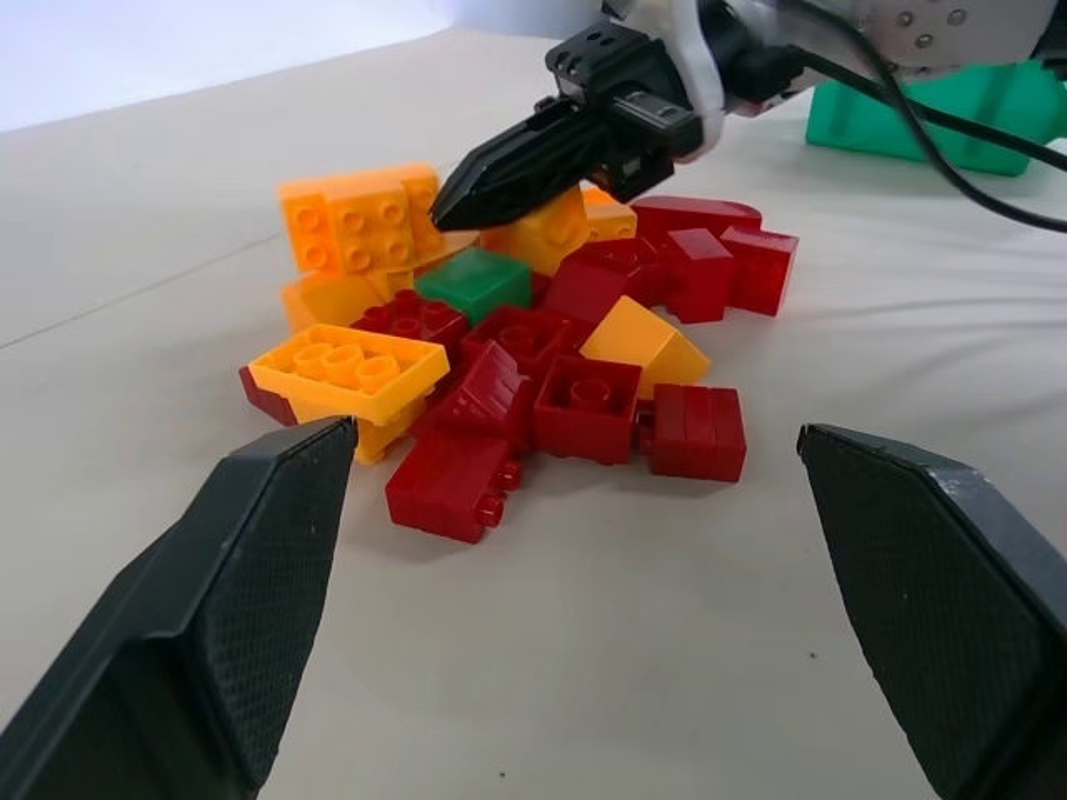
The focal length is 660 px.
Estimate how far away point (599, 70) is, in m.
0.227
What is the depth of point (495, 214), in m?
0.245
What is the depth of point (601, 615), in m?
0.159
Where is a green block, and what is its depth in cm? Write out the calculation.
Pixel: (479, 282)
Opposite edges: (432, 299), (529, 268)
Span in the image = sqrt((529 - 432)^2 + (299 - 268)^2) = 102 px
True span ≈ 3.9 cm
Depth = focal length * true span / span in the image = 660 * 3.9 / 102 = 25.2 cm
